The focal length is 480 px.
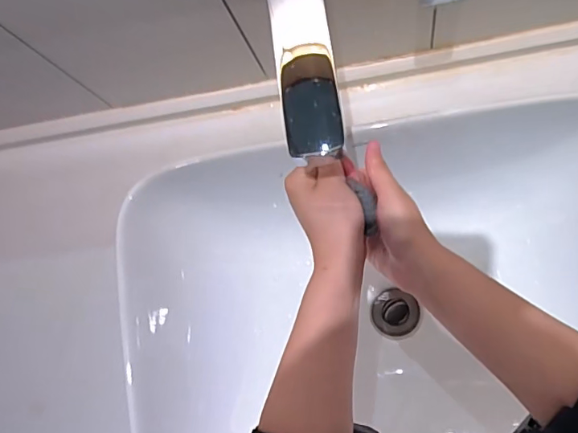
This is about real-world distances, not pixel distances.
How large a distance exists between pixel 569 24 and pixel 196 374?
585 mm

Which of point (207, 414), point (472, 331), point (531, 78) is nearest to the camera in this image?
point (472, 331)

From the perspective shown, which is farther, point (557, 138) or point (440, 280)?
point (557, 138)

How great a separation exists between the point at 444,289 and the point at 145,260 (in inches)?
12.12

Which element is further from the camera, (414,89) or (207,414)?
(414,89)

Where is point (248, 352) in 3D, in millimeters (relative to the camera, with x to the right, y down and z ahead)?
(-45, 161, 563)

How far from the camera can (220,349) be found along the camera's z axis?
54.9 centimetres

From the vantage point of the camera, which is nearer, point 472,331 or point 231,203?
point 472,331

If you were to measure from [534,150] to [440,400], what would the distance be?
292 millimetres

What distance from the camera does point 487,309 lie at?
1.060 feet

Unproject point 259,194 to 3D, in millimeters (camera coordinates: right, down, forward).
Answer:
(-31, -24, 587)

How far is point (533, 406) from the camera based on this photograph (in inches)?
11.54

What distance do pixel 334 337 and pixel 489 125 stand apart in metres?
0.275

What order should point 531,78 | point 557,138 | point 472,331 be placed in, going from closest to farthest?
point 472,331 → point 557,138 → point 531,78

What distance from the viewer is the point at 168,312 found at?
0.521 meters

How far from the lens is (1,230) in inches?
30.10

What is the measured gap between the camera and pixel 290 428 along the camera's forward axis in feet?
1.076

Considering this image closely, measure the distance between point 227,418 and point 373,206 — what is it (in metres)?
0.307

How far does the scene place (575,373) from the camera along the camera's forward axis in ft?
0.899

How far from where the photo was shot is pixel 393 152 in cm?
49.5

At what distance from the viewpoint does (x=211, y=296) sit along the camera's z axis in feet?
1.815

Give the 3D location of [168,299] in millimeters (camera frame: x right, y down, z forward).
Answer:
(-123, 89, 523)

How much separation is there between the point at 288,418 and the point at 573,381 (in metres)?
0.194
